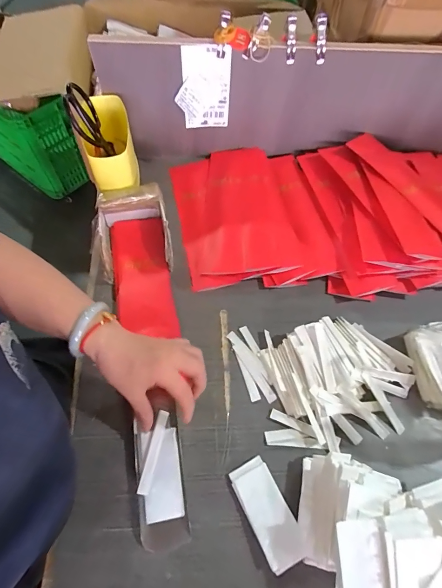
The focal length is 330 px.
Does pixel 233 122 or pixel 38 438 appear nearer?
pixel 38 438

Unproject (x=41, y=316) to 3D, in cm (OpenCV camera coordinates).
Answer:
(-19.7, 2.4, 36.4)

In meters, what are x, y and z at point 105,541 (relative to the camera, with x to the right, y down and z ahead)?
(-0.128, 0.274, 0.367)

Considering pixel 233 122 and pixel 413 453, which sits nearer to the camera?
pixel 413 453

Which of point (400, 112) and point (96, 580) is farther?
point (400, 112)

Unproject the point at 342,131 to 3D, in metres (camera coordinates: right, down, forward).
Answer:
(0.232, -0.310, 0.632)

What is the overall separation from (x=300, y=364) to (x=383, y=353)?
0.13 m

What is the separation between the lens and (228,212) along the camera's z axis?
1.842ft

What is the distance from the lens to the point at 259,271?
0.52 m

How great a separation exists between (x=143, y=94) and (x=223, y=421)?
0.52m

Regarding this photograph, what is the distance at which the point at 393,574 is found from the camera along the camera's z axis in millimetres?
308

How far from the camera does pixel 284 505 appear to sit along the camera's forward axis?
0.38 m

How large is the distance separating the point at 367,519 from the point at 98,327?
340 mm

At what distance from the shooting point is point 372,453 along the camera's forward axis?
0.43 m

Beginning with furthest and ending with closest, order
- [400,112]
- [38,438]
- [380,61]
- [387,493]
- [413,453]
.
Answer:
[400,112] → [380,61] → [413,453] → [387,493] → [38,438]

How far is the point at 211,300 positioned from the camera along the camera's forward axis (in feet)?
1.69

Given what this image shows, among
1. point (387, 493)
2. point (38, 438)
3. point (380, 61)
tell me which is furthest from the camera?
point (380, 61)

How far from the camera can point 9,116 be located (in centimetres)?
106.6

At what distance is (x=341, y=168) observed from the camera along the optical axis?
1.962 ft

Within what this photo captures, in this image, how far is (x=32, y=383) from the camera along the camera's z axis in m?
0.29

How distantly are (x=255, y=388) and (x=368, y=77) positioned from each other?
0.54 meters

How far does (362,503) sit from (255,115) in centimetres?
59.7

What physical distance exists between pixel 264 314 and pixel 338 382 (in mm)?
141
